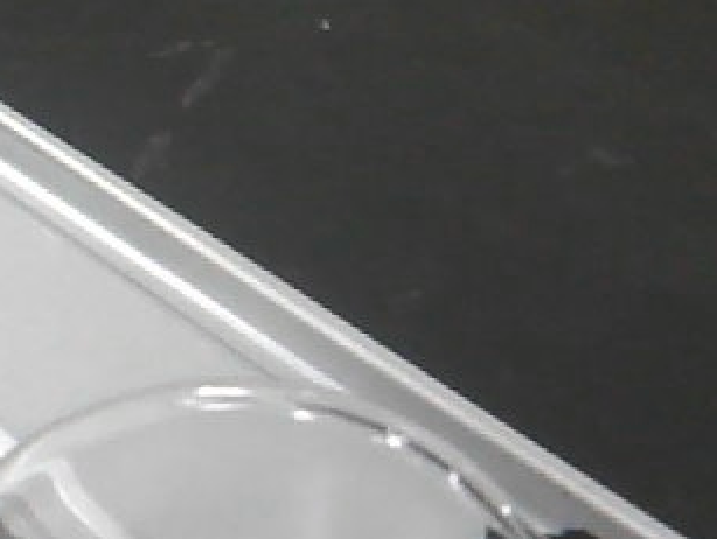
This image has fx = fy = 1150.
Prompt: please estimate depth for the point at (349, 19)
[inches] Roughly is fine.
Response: 10 inches

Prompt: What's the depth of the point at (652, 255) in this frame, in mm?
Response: 218 millimeters

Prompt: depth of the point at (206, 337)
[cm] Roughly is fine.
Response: 19 centimeters

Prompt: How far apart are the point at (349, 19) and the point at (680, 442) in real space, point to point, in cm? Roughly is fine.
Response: 13 centimeters

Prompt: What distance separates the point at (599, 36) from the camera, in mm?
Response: 267 millimeters

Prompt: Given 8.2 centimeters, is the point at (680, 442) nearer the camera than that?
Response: no

